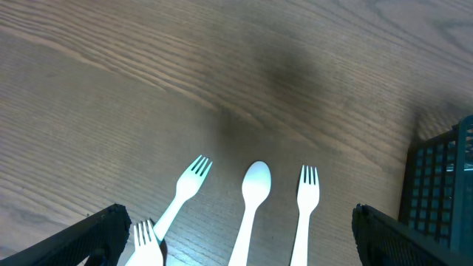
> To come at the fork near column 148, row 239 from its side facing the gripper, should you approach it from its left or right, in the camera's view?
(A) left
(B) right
B
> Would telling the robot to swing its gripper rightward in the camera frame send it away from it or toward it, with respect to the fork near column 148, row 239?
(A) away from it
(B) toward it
A
